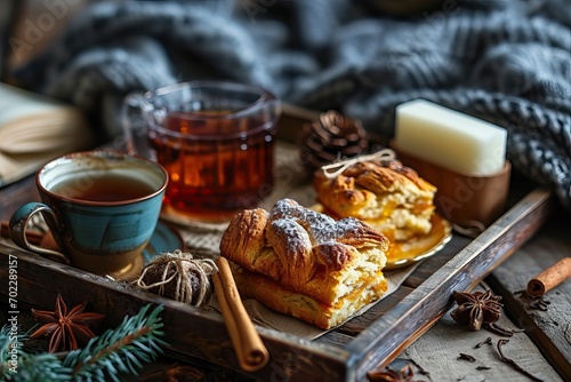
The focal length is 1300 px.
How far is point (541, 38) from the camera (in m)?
1.061
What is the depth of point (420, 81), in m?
1.063
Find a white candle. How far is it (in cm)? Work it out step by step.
Position in the image: (450, 138)
Edges: (396, 120), (505, 157)
Apparent span = √((505 − 396)² + (157 − 120)²) = 115 px
Real span ≈ 8.3 cm
Depth = focal length × real span ÷ apparent span = 1300 × 8.3 ÷ 115 = 93.8 cm
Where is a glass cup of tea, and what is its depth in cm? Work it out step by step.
Position in the image: (207, 145)
Edges: (128, 95), (272, 188)
Apparent span = √((272 − 128)² + (188 − 95)²) = 171 px
Real span ≈ 12.8 cm
Depth = focal length × real span ÷ apparent span = 1300 × 12.8 ÷ 171 = 97.3 cm
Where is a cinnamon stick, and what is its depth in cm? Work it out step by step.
Position in the image: (238, 320)
Edges: (216, 260), (257, 369)
Apparent span = √((257 − 216)² + (369 − 260)²) = 116 px
Real span ≈ 6.9 cm
Depth = focal length × real span ÷ apparent span = 1300 × 6.9 ÷ 116 = 77.3 cm
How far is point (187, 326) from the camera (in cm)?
79.0
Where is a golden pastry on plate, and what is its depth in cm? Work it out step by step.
Position in the image: (306, 262)
Edges: (222, 239), (386, 283)
Apparent span = √((386 − 222)² + (283 − 239)²) = 170 px
Real span ≈ 10.8 cm
Depth = focal length × real span ÷ apparent span = 1300 × 10.8 ÷ 170 = 82.6 cm
